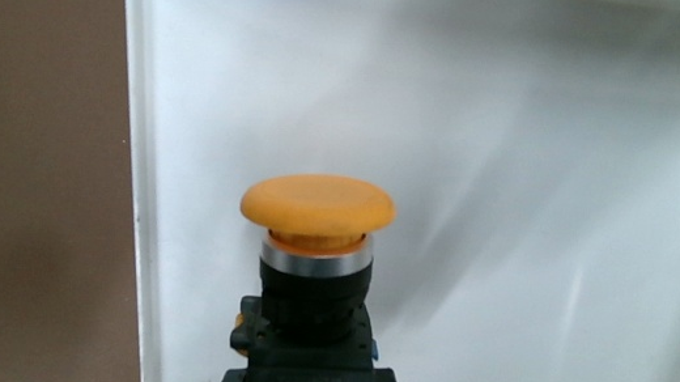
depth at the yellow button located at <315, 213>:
13 cm
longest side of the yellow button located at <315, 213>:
4 cm
